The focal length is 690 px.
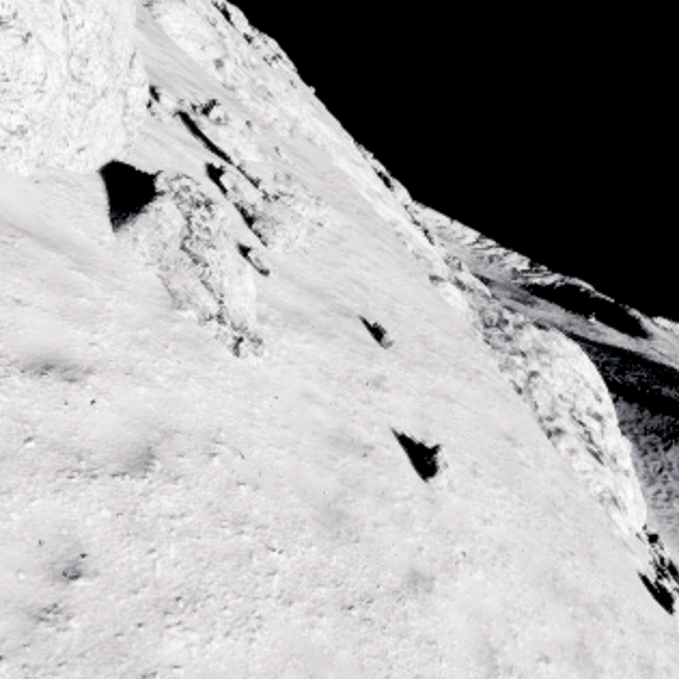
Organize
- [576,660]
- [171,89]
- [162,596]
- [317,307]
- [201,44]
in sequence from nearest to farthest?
[162,596] → [576,660] → [317,307] → [171,89] → [201,44]

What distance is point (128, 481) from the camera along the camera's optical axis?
5.72 m

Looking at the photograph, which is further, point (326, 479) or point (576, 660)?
point (576, 660)

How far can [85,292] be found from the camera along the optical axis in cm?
743

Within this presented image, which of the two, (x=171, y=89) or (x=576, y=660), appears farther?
(x=171, y=89)

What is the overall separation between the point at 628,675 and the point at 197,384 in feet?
23.8

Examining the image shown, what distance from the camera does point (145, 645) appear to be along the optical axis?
4.59 m

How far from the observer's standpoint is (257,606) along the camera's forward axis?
551cm

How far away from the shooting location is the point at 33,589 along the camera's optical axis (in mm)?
4431

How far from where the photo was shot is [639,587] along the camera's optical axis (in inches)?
531

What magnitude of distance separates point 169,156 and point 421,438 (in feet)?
21.5

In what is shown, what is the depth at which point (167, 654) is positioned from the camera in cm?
464

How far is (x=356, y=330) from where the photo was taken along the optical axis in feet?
40.6

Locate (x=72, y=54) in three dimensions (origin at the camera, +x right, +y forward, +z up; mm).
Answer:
(-3151, 8841, 3382)

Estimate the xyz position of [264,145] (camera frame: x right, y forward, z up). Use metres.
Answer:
(-1.80, 17.88, 4.82)

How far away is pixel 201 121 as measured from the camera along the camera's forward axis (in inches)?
559

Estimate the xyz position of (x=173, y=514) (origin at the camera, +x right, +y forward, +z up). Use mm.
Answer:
(-1338, 5751, -1449)

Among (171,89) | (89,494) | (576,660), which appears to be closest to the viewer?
(89,494)

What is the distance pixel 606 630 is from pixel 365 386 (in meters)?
5.24

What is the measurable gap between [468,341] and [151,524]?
1363 centimetres

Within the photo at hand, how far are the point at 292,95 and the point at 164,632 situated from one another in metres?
24.6

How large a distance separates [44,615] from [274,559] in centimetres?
217

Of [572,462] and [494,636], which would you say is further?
[572,462]
